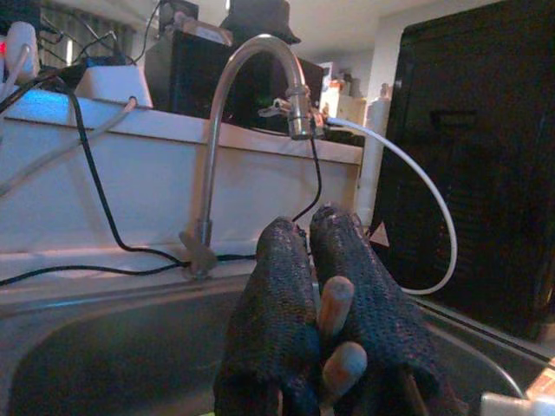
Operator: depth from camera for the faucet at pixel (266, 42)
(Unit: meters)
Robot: 0.422 m
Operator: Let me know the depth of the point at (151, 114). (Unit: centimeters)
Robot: 46.1 cm
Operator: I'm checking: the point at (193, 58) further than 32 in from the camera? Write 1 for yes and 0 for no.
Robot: 0
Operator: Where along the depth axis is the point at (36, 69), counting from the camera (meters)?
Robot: 0.396 m
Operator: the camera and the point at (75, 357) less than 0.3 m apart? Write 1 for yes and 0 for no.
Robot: 0
